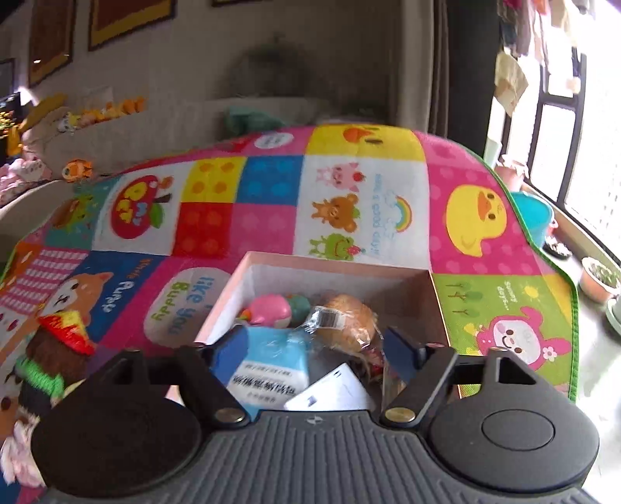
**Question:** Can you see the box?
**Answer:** yes

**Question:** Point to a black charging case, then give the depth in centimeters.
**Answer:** not visible

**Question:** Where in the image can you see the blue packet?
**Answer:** (268,365)

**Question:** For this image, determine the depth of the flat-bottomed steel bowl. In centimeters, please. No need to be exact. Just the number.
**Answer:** flat-bottomed steel bowl not visible

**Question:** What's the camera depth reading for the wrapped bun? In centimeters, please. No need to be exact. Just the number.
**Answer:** 24

